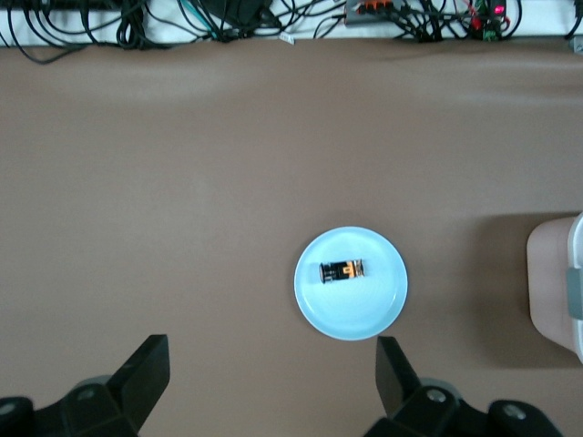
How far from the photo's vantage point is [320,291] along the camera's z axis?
59.7cm

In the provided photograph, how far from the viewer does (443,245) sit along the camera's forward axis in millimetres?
599

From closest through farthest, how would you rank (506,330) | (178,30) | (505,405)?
(505,405) → (506,330) → (178,30)

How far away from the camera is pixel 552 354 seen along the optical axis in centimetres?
58.5

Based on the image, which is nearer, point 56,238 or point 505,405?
point 505,405

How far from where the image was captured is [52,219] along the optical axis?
620mm

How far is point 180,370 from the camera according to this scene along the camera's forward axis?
1.980 feet

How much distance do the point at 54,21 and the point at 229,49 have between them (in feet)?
1.064

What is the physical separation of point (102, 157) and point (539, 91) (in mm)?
773

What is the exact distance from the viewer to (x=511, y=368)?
58.7 centimetres

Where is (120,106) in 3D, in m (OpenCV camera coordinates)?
(-0.310, -0.206, 0.625)

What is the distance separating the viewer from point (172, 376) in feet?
1.981

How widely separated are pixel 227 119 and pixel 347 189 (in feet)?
0.798

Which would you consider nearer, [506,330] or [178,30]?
[506,330]

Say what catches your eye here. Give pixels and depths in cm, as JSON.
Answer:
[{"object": "blue plate", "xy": [373, 305], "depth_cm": 59.1}]

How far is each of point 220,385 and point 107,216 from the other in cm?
35.5

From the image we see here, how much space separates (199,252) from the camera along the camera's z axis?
0.610m

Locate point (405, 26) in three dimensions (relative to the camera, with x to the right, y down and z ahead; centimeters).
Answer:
(19.4, -34.1, 61.1)
